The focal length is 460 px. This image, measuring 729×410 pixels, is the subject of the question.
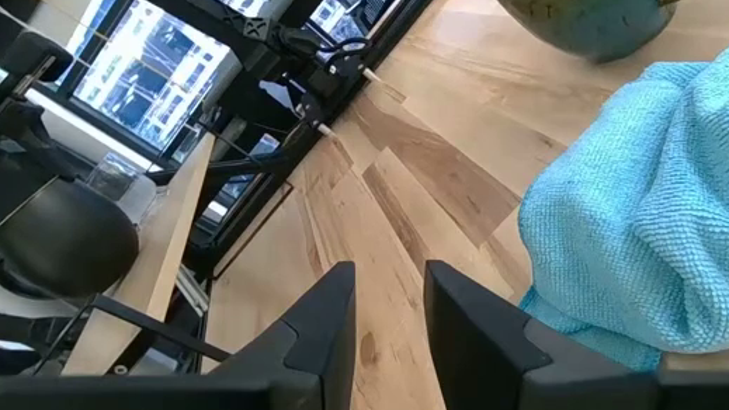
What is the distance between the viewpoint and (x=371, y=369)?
0.32 metres

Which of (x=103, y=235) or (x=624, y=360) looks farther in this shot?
(x=103, y=235)

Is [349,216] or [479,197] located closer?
[479,197]

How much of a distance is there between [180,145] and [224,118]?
105.66 inches

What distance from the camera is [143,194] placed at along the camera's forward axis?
585 millimetres

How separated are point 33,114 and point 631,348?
1.602 ft

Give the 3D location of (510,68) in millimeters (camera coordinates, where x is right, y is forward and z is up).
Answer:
(128, 401, 120)

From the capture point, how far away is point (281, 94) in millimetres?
1041

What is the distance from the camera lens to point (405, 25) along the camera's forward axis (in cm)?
68.6

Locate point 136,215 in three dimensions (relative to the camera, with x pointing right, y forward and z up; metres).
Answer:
(-0.291, 0.573, -0.013)

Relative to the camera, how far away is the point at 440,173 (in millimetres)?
394

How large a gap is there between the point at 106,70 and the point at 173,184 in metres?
3.20

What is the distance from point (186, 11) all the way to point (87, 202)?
30.1 centimetres

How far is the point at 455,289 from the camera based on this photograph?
0.292 ft

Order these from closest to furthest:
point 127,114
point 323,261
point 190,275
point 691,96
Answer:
point 691,96 < point 323,261 < point 190,275 < point 127,114

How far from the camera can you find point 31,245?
38.1 cm

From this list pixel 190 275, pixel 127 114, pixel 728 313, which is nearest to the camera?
pixel 728 313

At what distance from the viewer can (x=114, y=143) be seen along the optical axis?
131.60 inches

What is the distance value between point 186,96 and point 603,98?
11.434 ft

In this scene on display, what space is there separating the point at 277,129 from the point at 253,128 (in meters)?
0.06

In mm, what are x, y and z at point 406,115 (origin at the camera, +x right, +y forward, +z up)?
(47, 516, 101)

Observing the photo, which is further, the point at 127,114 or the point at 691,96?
the point at 127,114

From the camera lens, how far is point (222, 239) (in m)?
0.77
